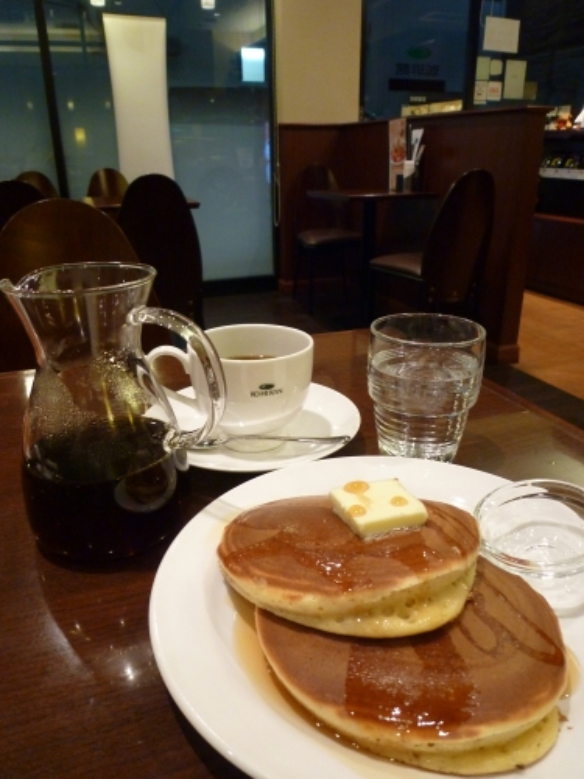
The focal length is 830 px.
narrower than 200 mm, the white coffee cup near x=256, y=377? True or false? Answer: True.
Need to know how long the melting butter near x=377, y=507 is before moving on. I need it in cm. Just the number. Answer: 4.5
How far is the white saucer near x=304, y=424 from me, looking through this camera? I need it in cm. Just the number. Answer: 56.3
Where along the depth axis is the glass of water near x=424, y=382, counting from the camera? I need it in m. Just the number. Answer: 0.541
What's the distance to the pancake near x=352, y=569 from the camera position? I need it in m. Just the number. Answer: 0.363
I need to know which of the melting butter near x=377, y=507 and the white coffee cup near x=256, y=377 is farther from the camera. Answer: white coffee cup
